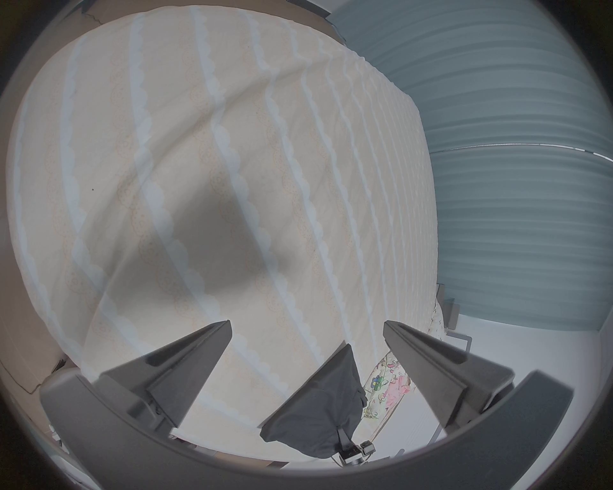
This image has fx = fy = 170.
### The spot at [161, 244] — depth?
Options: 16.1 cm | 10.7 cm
10.7 cm

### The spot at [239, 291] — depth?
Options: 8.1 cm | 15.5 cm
15.5 cm

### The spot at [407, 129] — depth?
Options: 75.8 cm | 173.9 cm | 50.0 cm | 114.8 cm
50.0 cm

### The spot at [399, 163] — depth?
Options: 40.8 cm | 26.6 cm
40.8 cm

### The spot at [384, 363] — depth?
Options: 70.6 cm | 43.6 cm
43.6 cm

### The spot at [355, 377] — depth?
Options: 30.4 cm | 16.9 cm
30.4 cm

